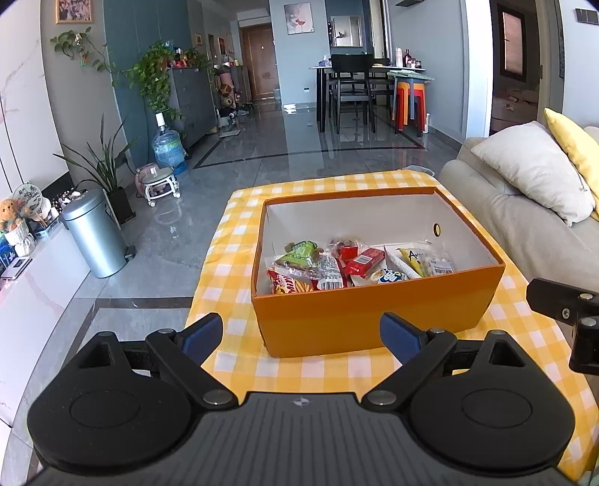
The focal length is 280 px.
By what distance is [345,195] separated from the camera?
0.431 meters

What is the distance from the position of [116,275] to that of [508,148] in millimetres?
1655

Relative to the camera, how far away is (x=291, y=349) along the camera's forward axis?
31.6 centimetres

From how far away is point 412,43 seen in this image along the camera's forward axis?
7.888ft

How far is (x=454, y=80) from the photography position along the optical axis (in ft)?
6.138

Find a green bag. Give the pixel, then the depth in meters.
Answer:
(300, 254), 0.376 meters

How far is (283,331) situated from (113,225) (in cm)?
123.5

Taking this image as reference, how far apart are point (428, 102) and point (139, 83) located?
2.857 m

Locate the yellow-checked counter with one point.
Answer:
(232, 269)

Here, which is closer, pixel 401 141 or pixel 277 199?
pixel 277 199

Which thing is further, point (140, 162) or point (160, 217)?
point (140, 162)

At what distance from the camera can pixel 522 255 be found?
51.6cm

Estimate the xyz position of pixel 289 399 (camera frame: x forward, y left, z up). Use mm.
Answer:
(60, 3, -36)

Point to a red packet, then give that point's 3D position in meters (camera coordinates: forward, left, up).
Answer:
(365,262), at (0.385, -0.090, -0.018)

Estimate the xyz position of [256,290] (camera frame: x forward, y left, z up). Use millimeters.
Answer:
(287, 46, -43)

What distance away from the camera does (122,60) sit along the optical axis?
5.253 feet

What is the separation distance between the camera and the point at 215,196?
1.718m

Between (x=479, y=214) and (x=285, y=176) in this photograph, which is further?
(x=285, y=176)

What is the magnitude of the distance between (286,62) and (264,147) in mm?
2543

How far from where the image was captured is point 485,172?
0.740m
